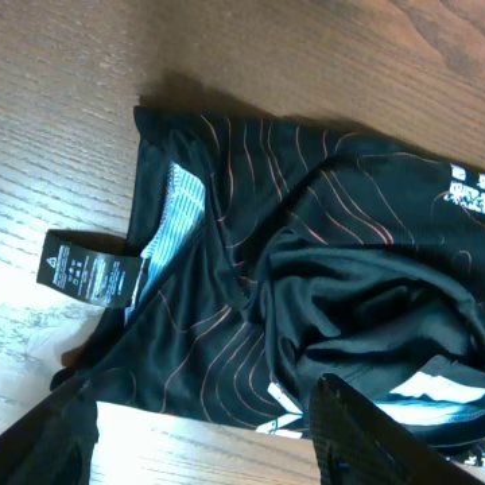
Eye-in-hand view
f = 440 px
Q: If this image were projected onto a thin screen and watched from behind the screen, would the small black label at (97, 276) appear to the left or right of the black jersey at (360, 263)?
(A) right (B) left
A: A
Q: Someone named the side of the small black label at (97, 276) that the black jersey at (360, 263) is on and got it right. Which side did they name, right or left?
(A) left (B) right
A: B
